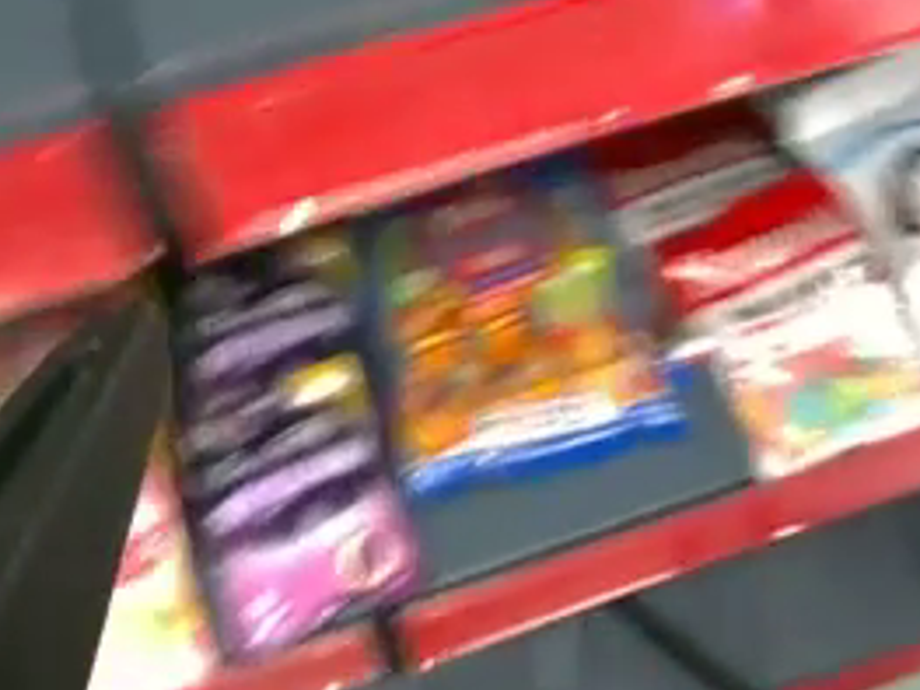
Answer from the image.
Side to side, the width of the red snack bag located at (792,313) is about 113 mm.
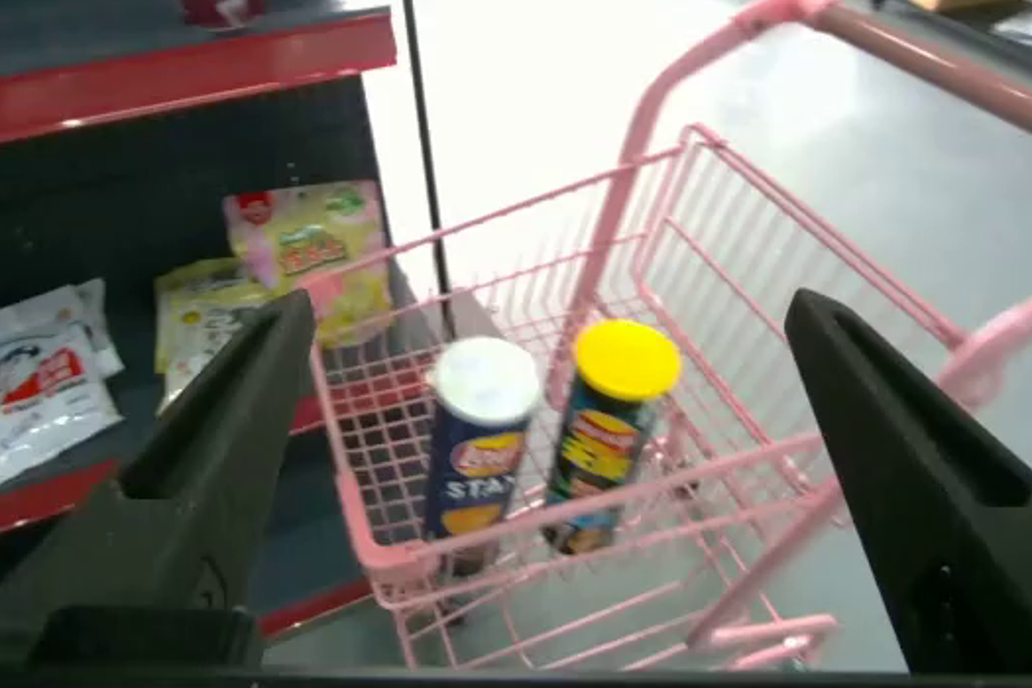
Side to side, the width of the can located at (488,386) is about 55 mm.
